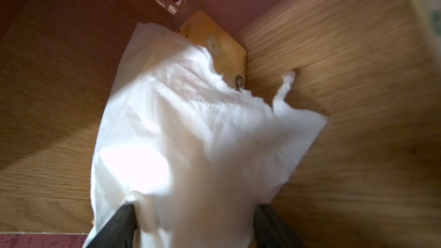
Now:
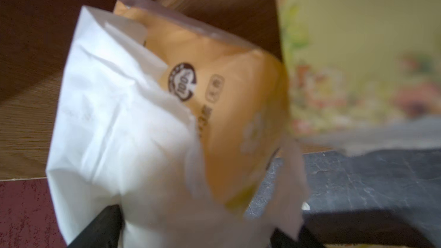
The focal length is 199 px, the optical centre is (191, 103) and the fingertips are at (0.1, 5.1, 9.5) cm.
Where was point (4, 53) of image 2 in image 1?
[62, 94]
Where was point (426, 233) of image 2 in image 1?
out of view
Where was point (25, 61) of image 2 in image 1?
[79, 103]
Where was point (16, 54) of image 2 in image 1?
[73, 95]
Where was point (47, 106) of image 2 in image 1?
[91, 150]
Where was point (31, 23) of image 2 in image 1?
[91, 67]
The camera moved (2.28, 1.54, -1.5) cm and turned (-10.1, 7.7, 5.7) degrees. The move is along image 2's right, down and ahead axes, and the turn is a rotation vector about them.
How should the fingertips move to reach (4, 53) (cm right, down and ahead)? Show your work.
Same point in image 1: (62, 94)
Lens distortion: small, but non-square pixels can throw off triangulation
Depth by eye ≈ 16.2 cm
Right of the camera ≈ -15.3 cm
Down from the camera ≈ -3.9 cm
From the fingertips = (right, down, depth) - fingertips = (-15.3, -3.9, 16.2) - (0.1, 5.1, 9.5) = (-15.4, -9.0, 6.7) cm
Would closing now pinch that exact spot? no
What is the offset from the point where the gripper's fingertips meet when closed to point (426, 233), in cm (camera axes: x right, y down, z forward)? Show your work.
Same point in image 1: out of view, so can't triangulate
Depth by eye ≈ 16.3 cm
Right of the camera ≈ 19.3 cm
Down from the camera ≈ 10.0 cm
From the fingertips = (right, down, depth) - fingertips = (19.3, 10.0, 16.3) - (0.1, 5.1, 9.5) = (19.2, 4.9, 6.8) cm
Would closing now pinch that exact spot? no
